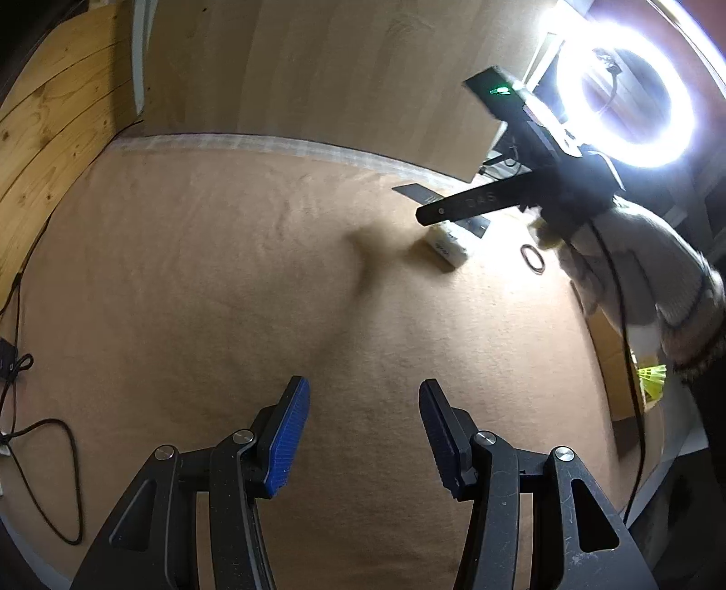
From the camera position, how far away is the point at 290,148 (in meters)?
0.325

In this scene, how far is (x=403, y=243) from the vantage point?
0.958 feet

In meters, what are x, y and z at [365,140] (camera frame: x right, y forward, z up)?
(0.001, 0.351, 0.245)

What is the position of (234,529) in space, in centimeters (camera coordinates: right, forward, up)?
(-2.8, 4.1, -4.7)

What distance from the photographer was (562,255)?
0.180 m

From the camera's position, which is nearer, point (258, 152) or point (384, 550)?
point (384, 550)

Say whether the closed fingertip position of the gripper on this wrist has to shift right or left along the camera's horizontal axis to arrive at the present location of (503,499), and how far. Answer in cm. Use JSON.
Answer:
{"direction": "right", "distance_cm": 3.3}

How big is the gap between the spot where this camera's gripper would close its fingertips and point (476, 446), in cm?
6.8

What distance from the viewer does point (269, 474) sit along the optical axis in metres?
0.065

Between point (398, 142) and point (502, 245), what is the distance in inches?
8.35

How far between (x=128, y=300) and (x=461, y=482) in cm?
26.5

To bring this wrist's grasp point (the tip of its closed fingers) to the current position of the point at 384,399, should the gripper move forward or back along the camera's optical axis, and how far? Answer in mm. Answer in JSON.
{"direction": "forward", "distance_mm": 79}

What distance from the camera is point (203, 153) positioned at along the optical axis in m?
0.280

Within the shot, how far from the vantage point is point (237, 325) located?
203 mm

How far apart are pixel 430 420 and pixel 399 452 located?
0.119 metres

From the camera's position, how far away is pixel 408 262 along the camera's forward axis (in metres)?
0.282

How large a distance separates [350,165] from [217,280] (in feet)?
0.762

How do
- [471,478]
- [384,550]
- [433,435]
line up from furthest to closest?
[384,550]
[433,435]
[471,478]

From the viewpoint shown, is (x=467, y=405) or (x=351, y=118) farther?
(x=351, y=118)

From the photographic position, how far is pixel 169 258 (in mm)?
208

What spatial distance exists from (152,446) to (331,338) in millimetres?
168

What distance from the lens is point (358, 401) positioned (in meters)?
0.204

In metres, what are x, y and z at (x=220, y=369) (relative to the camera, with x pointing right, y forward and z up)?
(-0.106, 0.184, -0.044)

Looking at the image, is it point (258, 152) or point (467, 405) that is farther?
point (258, 152)

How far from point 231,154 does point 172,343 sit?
25.4 centimetres

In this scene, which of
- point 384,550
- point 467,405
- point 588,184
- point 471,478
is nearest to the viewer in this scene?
point 471,478

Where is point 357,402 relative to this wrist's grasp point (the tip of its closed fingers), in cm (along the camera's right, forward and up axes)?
(-0.5, 7.3, -3.5)
